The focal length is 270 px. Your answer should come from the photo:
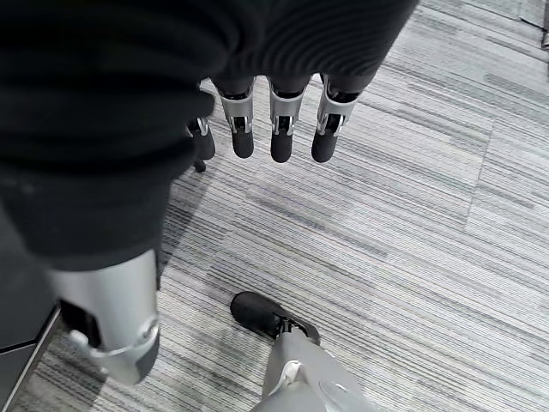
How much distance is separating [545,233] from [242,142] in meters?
0.763

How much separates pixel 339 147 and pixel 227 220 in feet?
1.037

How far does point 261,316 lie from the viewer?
0.543m

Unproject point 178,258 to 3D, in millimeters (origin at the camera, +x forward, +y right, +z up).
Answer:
(591, -180, -90)

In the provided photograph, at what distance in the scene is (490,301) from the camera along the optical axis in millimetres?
557

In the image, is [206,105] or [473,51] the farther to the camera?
[473,51]

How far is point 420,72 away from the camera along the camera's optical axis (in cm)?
68.6

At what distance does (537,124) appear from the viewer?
2.104ft

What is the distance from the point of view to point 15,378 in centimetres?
30.4

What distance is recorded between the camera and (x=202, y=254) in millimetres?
592

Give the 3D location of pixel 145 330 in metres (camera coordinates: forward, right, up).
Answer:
(0.085, -0.036, -0.035)

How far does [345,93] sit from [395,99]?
2.205 ft

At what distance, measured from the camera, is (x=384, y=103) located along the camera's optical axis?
26.36 inches

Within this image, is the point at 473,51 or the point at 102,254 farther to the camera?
the point at 473,51

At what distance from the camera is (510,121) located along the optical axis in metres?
0.646

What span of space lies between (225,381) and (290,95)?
55.0cm

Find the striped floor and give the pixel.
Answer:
(404,206)

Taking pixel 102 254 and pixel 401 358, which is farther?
pixel 401 358
